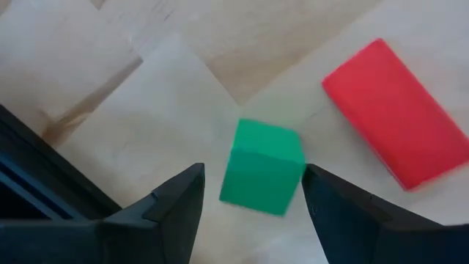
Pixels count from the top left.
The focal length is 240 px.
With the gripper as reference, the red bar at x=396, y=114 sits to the right.
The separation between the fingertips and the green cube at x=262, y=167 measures 0.5 in.
